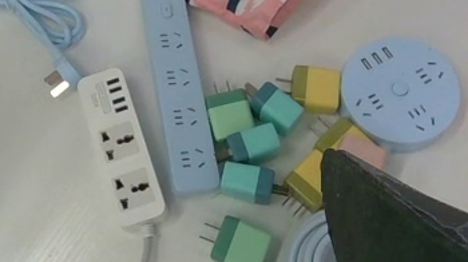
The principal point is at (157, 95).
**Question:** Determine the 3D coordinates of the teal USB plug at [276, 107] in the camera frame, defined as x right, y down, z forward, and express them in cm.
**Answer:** (11.0, 1.1, 53.9)

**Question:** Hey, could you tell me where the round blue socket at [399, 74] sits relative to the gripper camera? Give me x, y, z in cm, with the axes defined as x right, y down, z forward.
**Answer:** (23.0, -2.0, 54.8)

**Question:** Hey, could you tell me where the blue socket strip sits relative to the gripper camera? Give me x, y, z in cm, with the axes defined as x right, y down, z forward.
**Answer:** (3.4, 6.9, 53.6)

